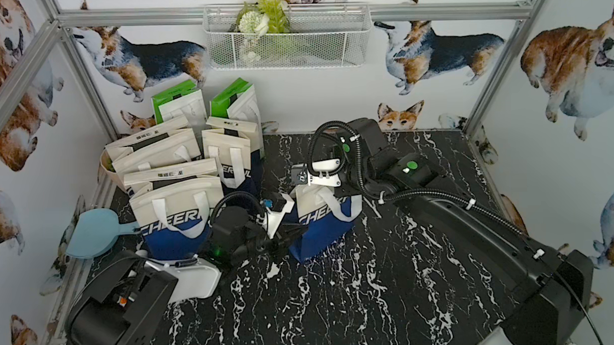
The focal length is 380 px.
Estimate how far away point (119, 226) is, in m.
1.009
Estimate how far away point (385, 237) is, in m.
0.997
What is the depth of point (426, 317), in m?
0.861
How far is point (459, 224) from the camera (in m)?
0.500
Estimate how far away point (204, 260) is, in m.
0.685
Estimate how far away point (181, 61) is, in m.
1.064
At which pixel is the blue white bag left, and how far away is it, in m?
(176, 143), 0.881 m
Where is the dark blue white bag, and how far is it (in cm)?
(226, 143), 86.7 cm
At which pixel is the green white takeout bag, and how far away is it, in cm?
(185, 102), 96.5 cm
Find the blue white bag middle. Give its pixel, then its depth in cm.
(173, 208), 82.4 cm
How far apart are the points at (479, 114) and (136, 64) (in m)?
1.060
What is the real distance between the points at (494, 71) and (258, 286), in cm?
90.6
